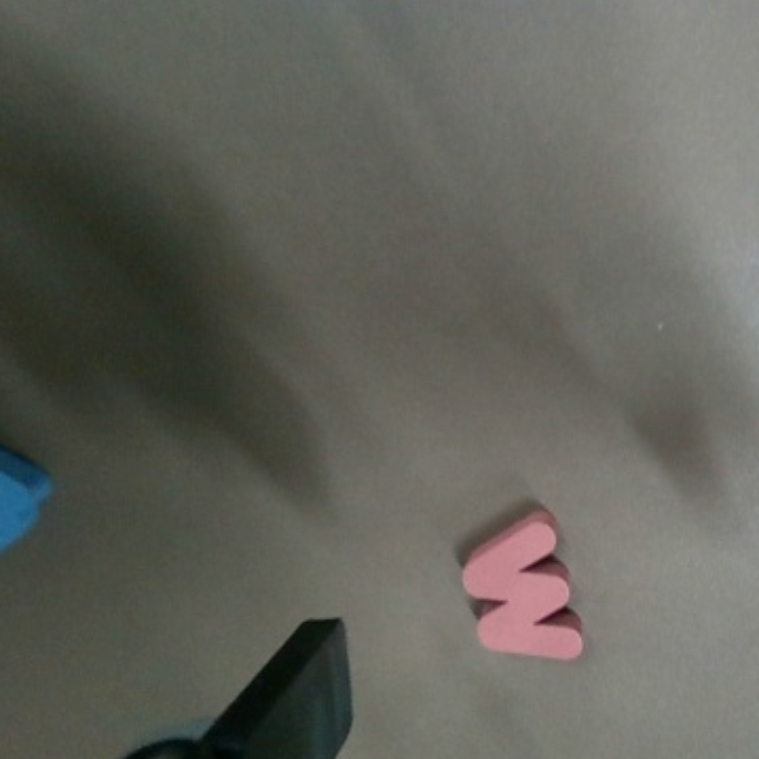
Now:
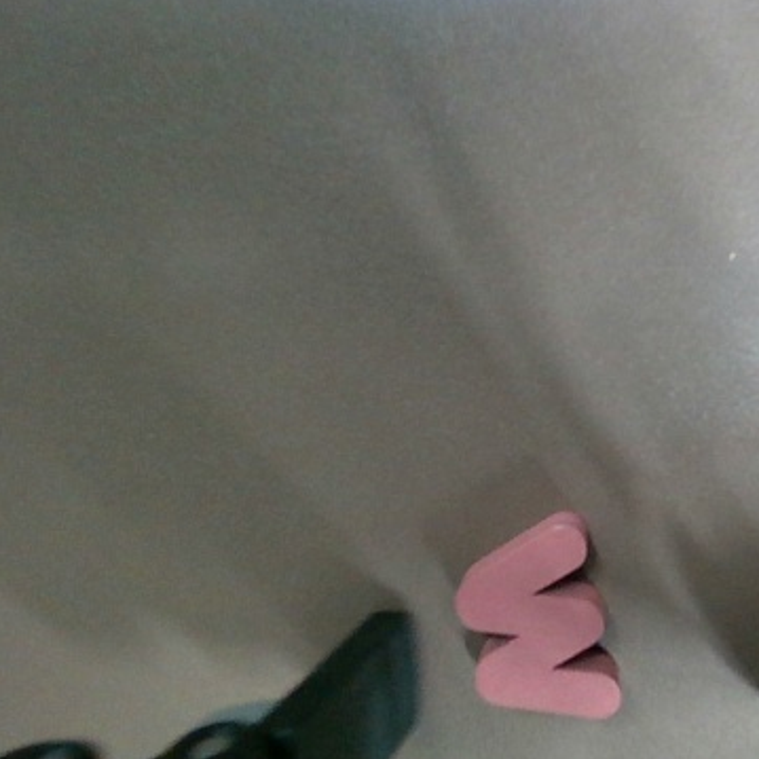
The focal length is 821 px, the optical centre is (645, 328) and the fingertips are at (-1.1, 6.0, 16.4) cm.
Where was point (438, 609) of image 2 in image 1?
[449, 582]
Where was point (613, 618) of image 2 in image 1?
[577, 586]
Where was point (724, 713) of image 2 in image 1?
[661, 653]
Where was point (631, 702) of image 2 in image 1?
[591, 647]
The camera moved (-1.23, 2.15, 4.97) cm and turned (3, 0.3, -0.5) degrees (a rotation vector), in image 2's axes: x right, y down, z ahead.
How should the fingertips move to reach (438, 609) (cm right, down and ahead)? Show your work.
Match in image 1: (449, 582)
Lens distortion: small
Corrected for the turn = (449, 582) rotated by (-3, -0.3, 0.5) degrees = (438, 628)
Shift in y = 628 - 609 = 19 px
Pixels from centre = 628 - 328 = 300 px
Depth = (focal length * move down - pixels from centre * move ahead) / shift = (821 * 2.15 - 300 * 4.97) / 19 = (1765.15 - 1491) / 19 = 274.15 / 19 = 14.4 cm
Right of the camera = (x - centre x) * depth / focal length = (438 - 645) * 14.4 / 821 = -3.6 cm
Down from the camera = (y - centre y) * depth / focal length = (609 - 328) * 14.4 / 821 = 4.9 cm
Offset = (right, down, depth) - fingertips = (-3.6, 4.9, 14.4) - (-1.1, 6.0, 16.4) = (-2.5, -1.1, -2.0) cm
Between the fingers? maybe
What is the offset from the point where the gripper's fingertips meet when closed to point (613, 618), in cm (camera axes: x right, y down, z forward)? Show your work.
Match in image 1: (577, 586)
Lens distortion: small
Corrected for the turn = (577, 586) rotated by (-3, -0.3, 0.5) degrees = (569, 634)
Shift in x = 569 - 613 = -44 px
Pixels from centre = 569 - 645 = -76 px
Depth = (focal length * move right - pixels from centre * move ahead) / shift = (821 * (-1.23) - (-76) * 4.97) / (-44) = (-1009.83 - (-377.72)) / (-44) = -632.11 / (-44) = 14.4 cm
Right of the camera = (x - centre x) * depth / focal length = (613 - 645) * 14.4 / 821 = -0.6 cm
Down from the camera = (y - centre y) * depth / focal length = (618 - 328) * 14.4 / 821 = 5.1 cm
Offset = (right, down, depth) - fingertips = (-0.6, 5.1, 14.4) - (-1.1, 6.0, 16.4) = (0.5, -0.9, -2.0) cm
Between the fingers? maybe
